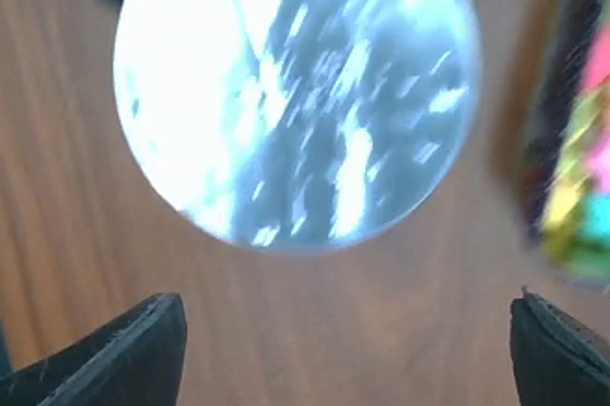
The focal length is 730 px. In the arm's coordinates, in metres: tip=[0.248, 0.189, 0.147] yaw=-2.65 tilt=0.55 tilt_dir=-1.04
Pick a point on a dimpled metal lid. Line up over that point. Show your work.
Dimpled metal lid: pixel (295, 52)
Spot straight below the gripper: (348, 247)
Offset right in the picture ≈ -0.013 m
Offset up in the picture ≈ 0.048 m
Picture right, in the arm's axes = (cos(yaw), sin(yaw)) = (cos(-2.65), sin(-2.65)) = (-0.882, -0.472)
Picture up, in the arm's axes = (-sin(yaw), cos(yaw)) = (0.472, -0.882)
Move = offset right * picture right + offset up * picture up = -0.013 * (-0.882, -0.472) + 0.048 * (0.472, -0.882) = (0.034, -0.036) m
Goal = tip + move = (0.248, 0.189) + (0.034, -0.036) = (0.282, 0.153) m
Length of the move = sqrt(0.034^2 + (-0.036)^2) = 0.050 m
Lined up before moving (within 0.02 m)? 0.050 >= 0.02, so no
